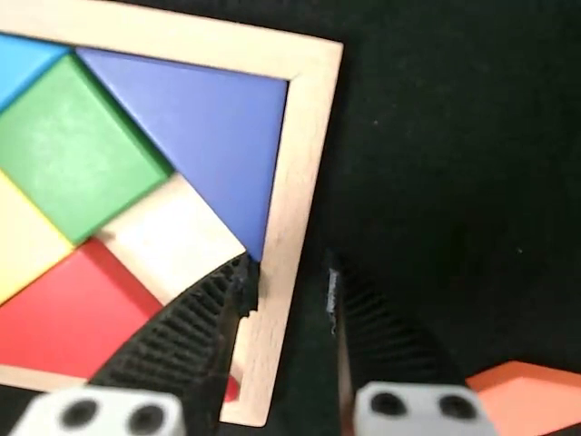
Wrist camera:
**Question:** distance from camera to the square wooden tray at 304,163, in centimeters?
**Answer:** About 10.6 cm.

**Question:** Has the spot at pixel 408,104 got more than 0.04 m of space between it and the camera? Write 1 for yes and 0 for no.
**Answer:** 1

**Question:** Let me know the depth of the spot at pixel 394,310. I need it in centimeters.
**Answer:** 10.2 cm or so.

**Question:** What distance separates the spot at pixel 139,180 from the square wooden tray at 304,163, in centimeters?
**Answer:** About 4.4 cm, straight-line.

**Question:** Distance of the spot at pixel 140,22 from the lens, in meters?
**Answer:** Somewhere near 0.095 m.

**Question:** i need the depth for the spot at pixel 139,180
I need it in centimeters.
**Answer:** 11.0 cm from the camera.

